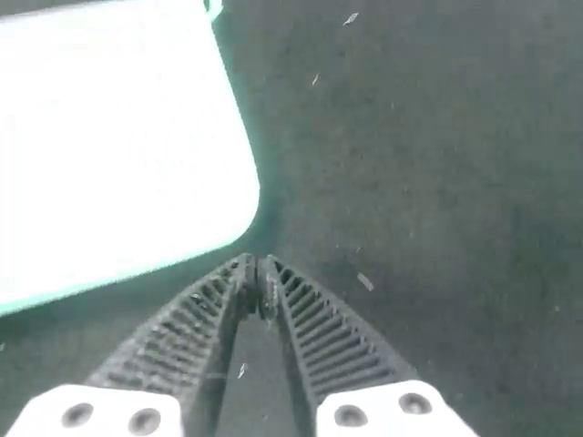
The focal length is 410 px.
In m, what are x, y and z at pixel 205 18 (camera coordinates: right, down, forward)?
(-0.042, -0.102, 0.217)

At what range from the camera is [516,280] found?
0.597ft

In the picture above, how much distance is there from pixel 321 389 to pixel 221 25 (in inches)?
7.59

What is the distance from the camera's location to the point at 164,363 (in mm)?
90

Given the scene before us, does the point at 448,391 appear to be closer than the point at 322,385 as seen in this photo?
No

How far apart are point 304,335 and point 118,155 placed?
11.8 centimetres

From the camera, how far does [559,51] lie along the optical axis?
0.225m

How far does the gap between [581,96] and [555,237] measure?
0.083m

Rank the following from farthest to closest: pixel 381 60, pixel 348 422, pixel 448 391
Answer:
pixel 381 60, pixel 448 391, pixel 348 422

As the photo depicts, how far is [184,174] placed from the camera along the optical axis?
180mm

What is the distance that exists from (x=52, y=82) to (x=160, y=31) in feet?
0.187

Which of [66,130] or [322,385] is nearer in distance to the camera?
[322,385]

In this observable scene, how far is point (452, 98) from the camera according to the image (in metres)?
0.210

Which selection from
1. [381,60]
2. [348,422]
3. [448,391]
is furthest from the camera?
[381,60]

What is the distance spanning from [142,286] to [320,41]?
0.150m

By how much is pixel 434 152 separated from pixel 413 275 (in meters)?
0.062

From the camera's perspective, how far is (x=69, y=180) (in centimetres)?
17.0

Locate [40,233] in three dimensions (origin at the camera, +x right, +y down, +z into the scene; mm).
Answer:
(-100, 8, 170)

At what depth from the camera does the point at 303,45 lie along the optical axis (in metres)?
0.216

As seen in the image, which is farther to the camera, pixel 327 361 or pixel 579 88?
pixel 579 88

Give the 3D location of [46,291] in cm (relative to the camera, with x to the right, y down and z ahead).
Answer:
(-9.6, 3.1, 16.7)

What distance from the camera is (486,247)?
0.610ft

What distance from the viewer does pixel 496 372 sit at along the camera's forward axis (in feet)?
0.555
